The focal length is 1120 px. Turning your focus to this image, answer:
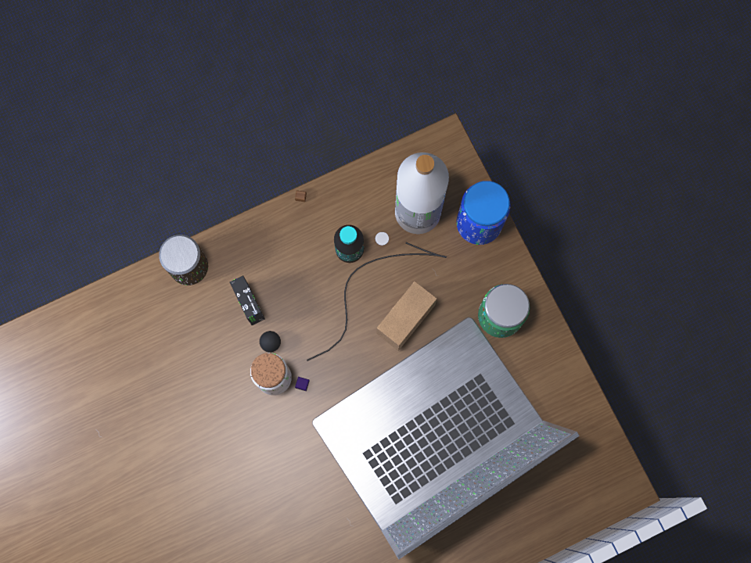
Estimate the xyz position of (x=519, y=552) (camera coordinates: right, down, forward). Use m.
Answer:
(0.260, 0.489, 2.019)

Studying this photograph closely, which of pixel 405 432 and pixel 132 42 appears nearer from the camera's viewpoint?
pixel 405 432

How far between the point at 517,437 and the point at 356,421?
0.296 m

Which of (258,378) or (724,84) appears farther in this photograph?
(724,84)

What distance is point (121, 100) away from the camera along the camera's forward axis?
296.6 centimetres

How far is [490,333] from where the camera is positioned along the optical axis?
2.073 metres

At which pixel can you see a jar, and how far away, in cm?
(483, 213), 198.7 cm

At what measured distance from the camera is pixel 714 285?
2.871m

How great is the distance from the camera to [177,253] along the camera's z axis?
2.013 metres

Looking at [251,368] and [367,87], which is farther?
[367,87]

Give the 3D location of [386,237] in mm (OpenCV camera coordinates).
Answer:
(22, -84, 2130)

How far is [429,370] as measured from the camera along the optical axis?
207.1cm

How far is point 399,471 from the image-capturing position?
2.034 meters

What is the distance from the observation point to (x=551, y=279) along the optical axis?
287.3 cm

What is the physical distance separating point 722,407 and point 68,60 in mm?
1925

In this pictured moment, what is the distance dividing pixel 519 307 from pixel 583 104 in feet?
3.747

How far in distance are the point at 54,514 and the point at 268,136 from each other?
1.256m

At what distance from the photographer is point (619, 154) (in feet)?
9.641
